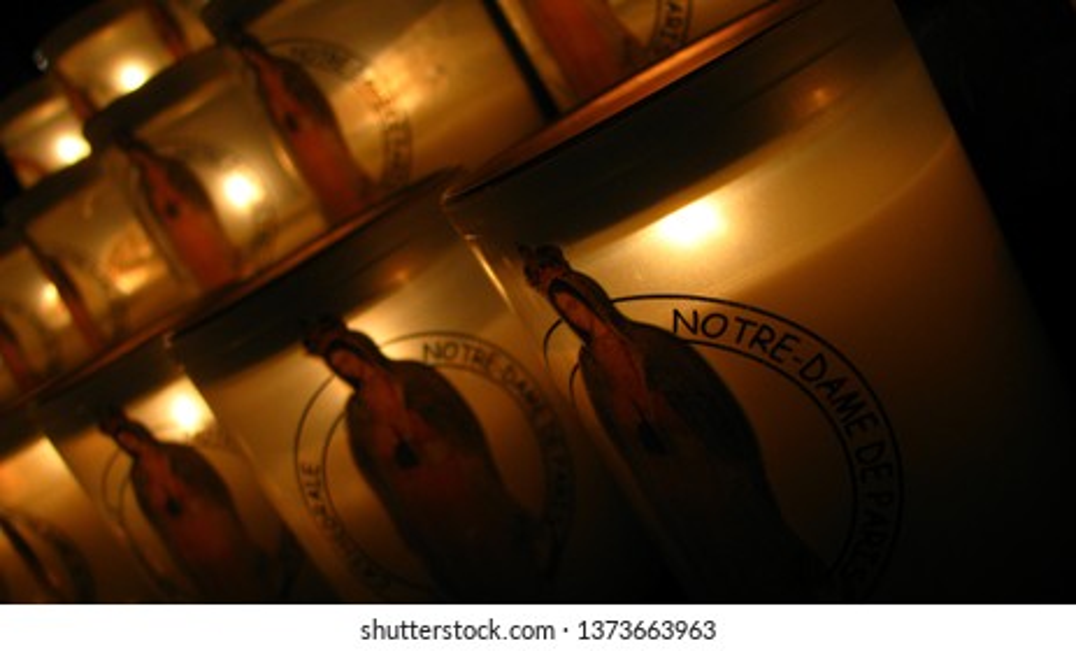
* **the white candle cup at column 445, row 442 depth from viewpoint:** 9.2 inches
* **depth reading for the surface at column 833, row 52:** 7.5 inches
* **deeper object, the surface at column 212, row 63 vs the surface at column 400, row 266:** the surface at column 212, row 63
* **direct distance the surface at column 775, row 426–the white candle cup at column 445, row 442:** 2.2 inches
* **the surface at column 775, row 426 z-depth:** 7.7 inches
* **the surface at column 400, row 266 ↔ the surface at column 212, row 63 distance:** 3.1 inches
